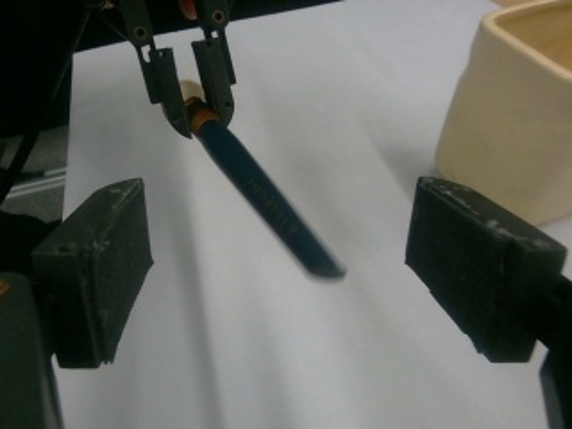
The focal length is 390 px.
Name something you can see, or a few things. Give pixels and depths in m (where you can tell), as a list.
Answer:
- brush [267, 202]
- cup [553, 108]: 0.193 m

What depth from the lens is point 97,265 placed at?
2.69 inches

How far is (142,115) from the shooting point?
35.9 cm

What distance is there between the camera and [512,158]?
0.222m

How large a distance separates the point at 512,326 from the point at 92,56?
0.493 meters

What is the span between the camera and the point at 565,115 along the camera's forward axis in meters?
0.192

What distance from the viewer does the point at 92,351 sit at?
70 millimetres

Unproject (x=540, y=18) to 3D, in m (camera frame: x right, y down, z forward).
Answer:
(0.146, -0.113, 0.237)

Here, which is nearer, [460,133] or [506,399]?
[506,399]

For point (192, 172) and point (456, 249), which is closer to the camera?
point (456, 249)

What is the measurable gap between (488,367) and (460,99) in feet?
0.507

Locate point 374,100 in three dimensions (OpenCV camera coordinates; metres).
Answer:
(0.080, -0.104, 0.364)

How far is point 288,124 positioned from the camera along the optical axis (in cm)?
34.6

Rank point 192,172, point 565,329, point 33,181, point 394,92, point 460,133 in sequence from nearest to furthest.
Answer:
1. point 565,329
2. point 460,133
3. point 192,172
4. point 394,92
5. point 33,181

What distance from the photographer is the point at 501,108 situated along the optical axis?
21.9cm

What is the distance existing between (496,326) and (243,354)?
0.523 ft

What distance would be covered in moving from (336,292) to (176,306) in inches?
3.87

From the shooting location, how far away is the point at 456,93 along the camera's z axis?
0.251 meters
